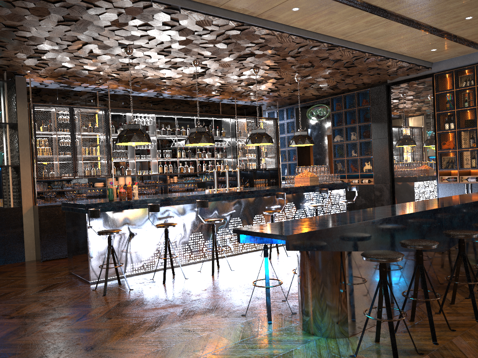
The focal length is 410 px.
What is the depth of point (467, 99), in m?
8.84
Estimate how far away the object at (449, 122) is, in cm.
939.9
